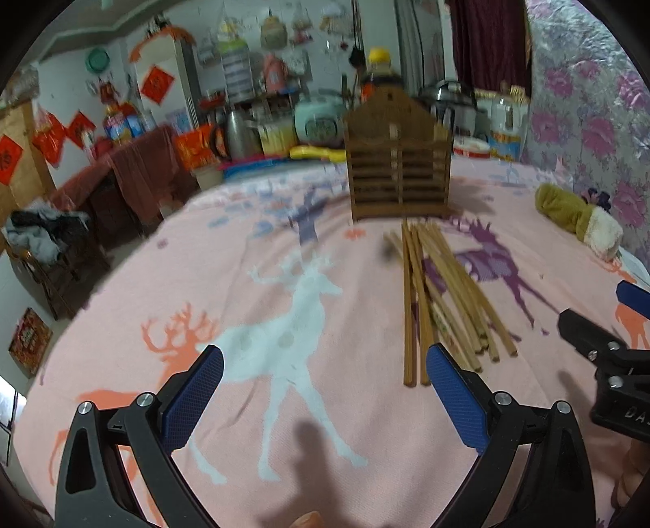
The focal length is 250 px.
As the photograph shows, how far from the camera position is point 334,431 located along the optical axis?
0.130 m

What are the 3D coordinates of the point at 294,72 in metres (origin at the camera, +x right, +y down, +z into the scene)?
(-0.278, -1.780, 1.635)

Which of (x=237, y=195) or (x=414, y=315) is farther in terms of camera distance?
(x=237, y=195)

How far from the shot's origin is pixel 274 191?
49.6 cm

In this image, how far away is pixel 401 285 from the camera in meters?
0.229

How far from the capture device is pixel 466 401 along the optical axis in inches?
2.76

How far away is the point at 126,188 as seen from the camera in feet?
3.629

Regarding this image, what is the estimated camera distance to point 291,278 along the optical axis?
0.830 ft

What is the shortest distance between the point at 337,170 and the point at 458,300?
44.9 cm

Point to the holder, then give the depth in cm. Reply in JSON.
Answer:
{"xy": [400, 162], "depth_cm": 29.1}

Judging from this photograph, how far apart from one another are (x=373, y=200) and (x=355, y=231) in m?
0.055

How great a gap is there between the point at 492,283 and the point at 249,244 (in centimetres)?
29.3

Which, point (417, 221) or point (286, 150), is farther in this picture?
point (286, 150)

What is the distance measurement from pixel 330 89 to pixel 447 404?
2526 millimetres

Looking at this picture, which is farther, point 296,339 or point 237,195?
point 237,195

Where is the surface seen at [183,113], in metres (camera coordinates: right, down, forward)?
(-1.288, -1.470, 1.627)

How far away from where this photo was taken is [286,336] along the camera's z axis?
195 mm

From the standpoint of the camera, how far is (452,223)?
31.8 cm
